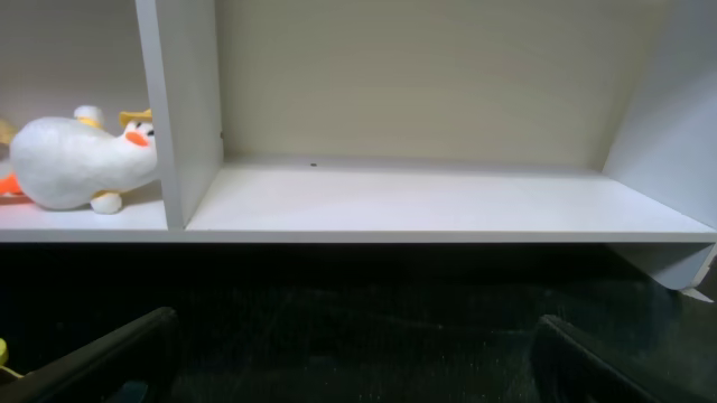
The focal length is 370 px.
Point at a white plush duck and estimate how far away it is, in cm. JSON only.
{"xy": [78, 166], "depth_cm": 29.1}
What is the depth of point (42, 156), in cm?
28.6
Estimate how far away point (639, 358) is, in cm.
33.3
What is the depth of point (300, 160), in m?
0.468
